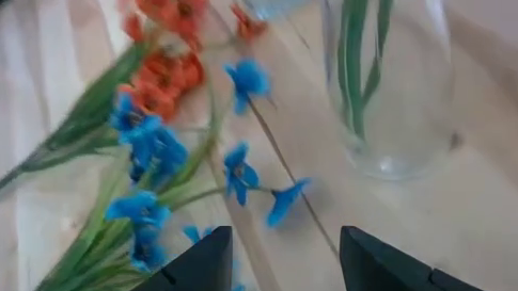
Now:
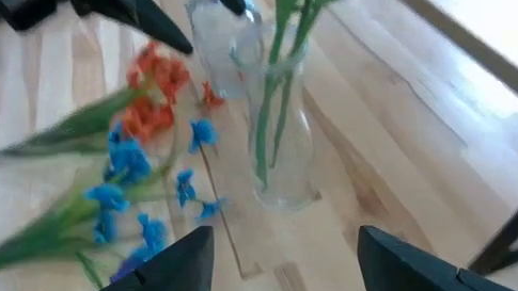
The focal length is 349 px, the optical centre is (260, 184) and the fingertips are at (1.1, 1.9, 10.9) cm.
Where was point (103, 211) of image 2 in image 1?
[137, 230]
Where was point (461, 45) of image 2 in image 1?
out of view
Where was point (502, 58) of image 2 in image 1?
out of view
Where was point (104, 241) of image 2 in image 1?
[148, 270]
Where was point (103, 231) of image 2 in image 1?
[144, 256]
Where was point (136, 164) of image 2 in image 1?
[163, 152]
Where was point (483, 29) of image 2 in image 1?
out of view
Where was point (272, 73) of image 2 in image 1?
out of view
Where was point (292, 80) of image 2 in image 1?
out of view
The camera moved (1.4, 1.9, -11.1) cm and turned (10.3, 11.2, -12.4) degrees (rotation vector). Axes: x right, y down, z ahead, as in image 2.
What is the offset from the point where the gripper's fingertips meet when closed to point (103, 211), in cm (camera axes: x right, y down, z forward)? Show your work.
In image 1: (137, 230)
Lens distortion: small
Without the rotation = (137, 230) rotated by (-10.3, -11.2, 12.4) degrees = (32, 264)
Disparity in x = 32 - 103 = -71 px
Pixels from centre = 32 - 260 = -228 px
Depth = (focal length * move right - pixels from centre * move ahead) / disparity = (349 * 1.4 - (-228) * (-11.1)) / (-71) = (488.6 - 2530.8) / (-71) = -2042.2 / (-71) = 28.8 cm
Right of the camera = (x - centre x) * depth / focal length = (103 - 260) * 28.8 / 349 = -13.0 cm
Down from the camera = (y - centre y) * depth / focal length = (211 - 184) * 28.8 / 349 = 2.2 cm
From the fingertips = (right, down, depth) - fingertips = (-13.0, 2.2, 28.8) - (1.1, 1.9, 10.9) = (-14.1, 0.3, 17.9) cm
Between the fingers? no
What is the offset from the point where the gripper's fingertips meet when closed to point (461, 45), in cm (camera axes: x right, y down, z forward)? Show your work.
In image 1: out of view, so can't triangulate
Estimated depth: about 18.6 cm
Right of the camera: about 10.9 cm
Down from the camera: about -7.6 cm
From the fingertips = (right, down, depth) - fingertips = (10.9, -7.6, 18.6) - (1.1, 1.9, 10.9) = (9.8, -9.5, 7.7) cm
Between the fingers? no
